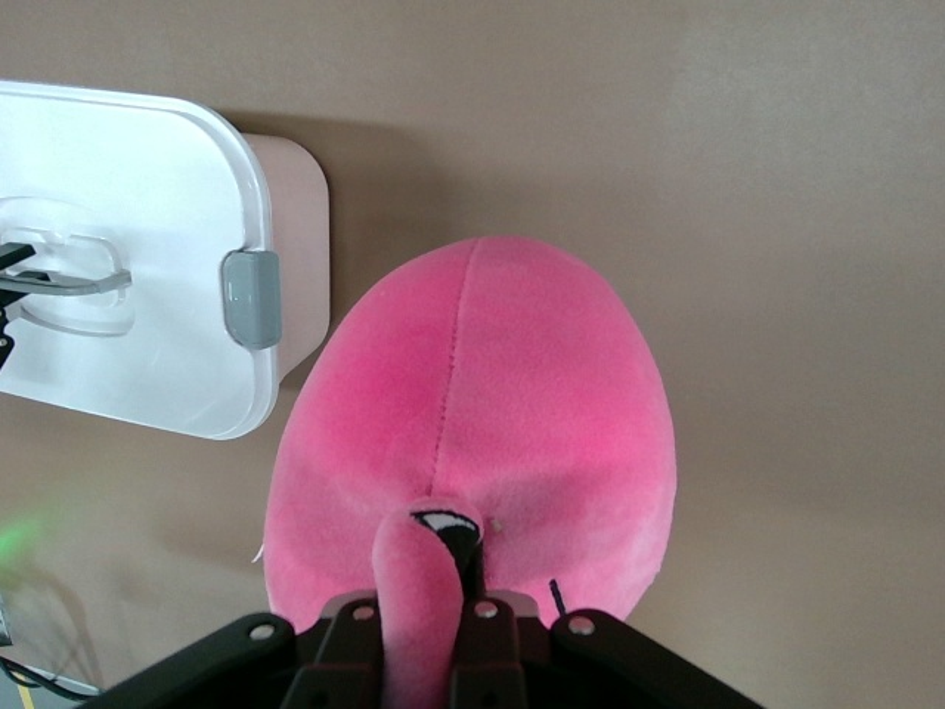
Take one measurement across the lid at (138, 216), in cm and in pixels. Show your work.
Real span ≈ 23.2 cm
Edge pixels: (138, 95), (138, 423)
Span in pixels = 423 − 95 = 328 px
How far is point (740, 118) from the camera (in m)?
0.399
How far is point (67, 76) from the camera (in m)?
0.525
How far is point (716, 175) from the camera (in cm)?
41.4
